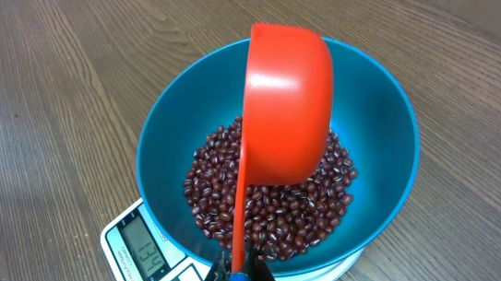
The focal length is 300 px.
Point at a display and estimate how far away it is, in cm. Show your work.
Pixel: (145, 252)
Opposite edges: (131, 253), (154, 242)
Span in the image = √((154 − 131)² + (253 − 242)²) = 25 px
True span ≈ 2.2 cm
Distance from the camera = focal length × true span ÷ span in the image = 300 × 2.2 ÷ 25 = 26.4 cm
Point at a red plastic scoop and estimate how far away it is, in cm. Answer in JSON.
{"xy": [289, 79], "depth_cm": 9.7}
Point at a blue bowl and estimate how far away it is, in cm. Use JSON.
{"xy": [198, 105], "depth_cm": 23.3}
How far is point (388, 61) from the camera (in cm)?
32.1
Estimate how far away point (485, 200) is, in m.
0.238
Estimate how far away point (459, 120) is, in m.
0.274
